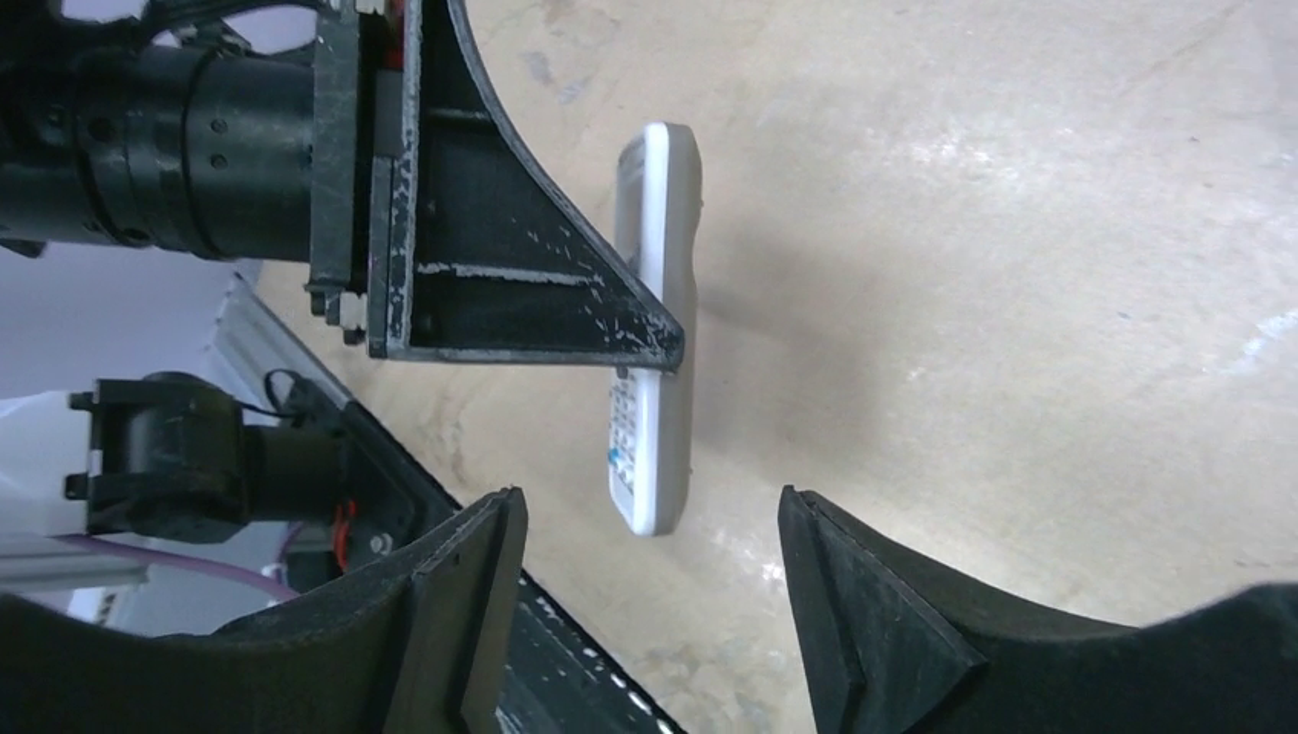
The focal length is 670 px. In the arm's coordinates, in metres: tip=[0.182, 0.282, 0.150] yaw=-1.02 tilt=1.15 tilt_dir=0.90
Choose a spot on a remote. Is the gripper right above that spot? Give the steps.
Remote: pixel (665, 230)
Where the gripper would land: (872, 507)
Gap right in the picture ≈ -0.018 m
Gap up in the picture ≈ 0.079 m
Picture right, in the arm's axes = (cos(yaw), sin(yaw)) = (cos(-1.02), sin(-1.02)) = (0.523, -0.852)
Picture up, in the arm's axes = (-sin(yaw), cos(yaw)) = (0.852, 0.523)
Move = gap right × picture right + gap up × picture up = -0.018 × (0.523, -0.852) + 0.079 × (0.852, 0.523) = (0.058, 0.057) m
New position = tip + move = (0.182, 0.282) + (0.058, 0.057) = (0.240, 0.339) m
Distance to move = √(0.058² + 0.057²) = 0.081 m
Lined up (within 0.02 m)? 0.081 ≥ 0.02, so no
